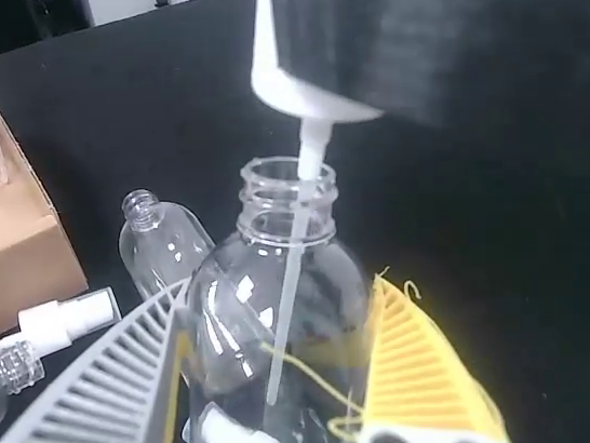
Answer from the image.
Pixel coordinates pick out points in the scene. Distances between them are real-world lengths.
how far is it the spot at pixel (575, 188) to the spot at pixel (457, 334)
Answer:
14.4 centimeters.
Quick one: the spot at pixel (147, 38) or the spot at pixel (575, 188), which is farther out from the camera?
Answer:
The spot at pixel (147, 38).
From the camera, how far is the spot at pixel (560, 435)?
Answer:
21.5 centimeters.
